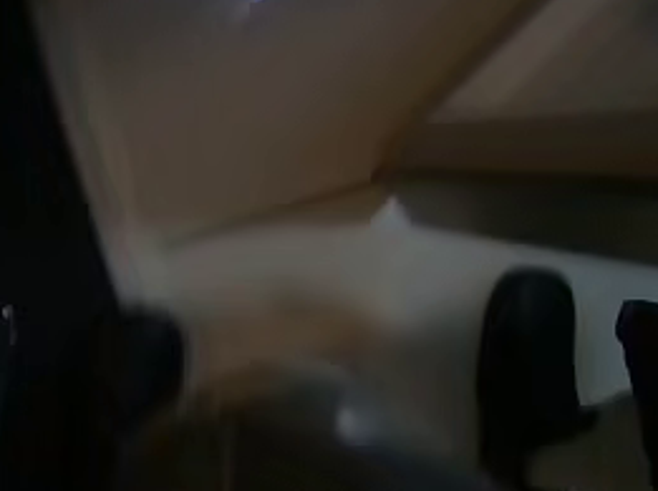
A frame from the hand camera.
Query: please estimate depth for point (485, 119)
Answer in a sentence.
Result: The camera is 595 millimetres from point (485, 119).
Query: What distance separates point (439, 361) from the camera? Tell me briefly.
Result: 727 millimetres, roughly.
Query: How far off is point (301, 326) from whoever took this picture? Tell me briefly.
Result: Somewhere near 697 millimetres.
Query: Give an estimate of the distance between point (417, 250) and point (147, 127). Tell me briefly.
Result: Straight line: 203 millimetres.
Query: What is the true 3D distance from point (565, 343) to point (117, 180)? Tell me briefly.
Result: approx 329 millimetres
